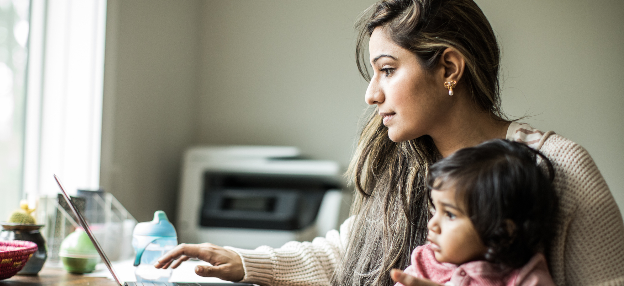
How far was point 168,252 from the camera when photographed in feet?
3.34

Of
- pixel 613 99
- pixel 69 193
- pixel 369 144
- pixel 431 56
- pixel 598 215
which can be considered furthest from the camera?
pixel 613 99

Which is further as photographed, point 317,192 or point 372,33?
point 317,192

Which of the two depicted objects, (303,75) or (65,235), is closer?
(65,235)

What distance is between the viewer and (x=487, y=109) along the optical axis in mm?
1008

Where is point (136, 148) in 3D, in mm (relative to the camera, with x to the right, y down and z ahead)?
(-696, 21, 2113)

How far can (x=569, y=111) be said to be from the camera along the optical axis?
2.29m

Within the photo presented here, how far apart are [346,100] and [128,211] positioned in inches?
42.2

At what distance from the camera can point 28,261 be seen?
1.11m

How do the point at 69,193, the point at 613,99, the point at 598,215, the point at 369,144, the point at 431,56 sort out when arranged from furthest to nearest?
the point at 613,99 → the point at 69,193 → the point at 369,144 → the point at 431,56 → the point at 598,215

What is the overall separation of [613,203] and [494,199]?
0.23 m

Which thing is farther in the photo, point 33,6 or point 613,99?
point 613,99

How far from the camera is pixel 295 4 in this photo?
2.55 meters

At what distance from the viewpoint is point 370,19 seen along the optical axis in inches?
41.7

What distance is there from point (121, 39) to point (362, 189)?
1.24 meters

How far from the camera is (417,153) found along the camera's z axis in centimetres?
108

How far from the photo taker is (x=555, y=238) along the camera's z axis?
0.80 metres

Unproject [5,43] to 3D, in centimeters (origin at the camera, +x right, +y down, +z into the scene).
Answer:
(-96, -31, 168)

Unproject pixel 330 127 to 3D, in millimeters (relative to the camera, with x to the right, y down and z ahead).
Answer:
(88, -75, 2511)

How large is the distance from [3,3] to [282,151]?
1.11m

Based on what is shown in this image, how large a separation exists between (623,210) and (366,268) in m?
1.67

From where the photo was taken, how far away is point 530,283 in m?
0.71

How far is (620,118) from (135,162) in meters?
2.00
